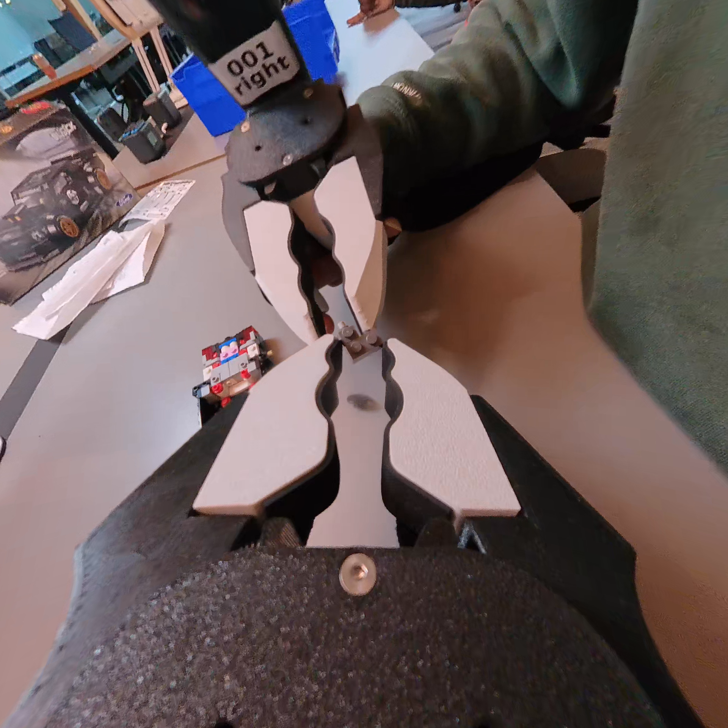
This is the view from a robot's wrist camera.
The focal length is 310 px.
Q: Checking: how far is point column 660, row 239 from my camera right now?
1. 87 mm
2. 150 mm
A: 2. 150 mm
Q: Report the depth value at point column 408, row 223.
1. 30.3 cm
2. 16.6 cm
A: 1. 30.3 cm
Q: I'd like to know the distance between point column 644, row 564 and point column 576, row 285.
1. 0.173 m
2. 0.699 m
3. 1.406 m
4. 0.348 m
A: 1. 0.173 m
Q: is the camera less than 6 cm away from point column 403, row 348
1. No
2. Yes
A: 1. No
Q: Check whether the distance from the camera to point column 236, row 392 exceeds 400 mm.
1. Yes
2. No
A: 2. No
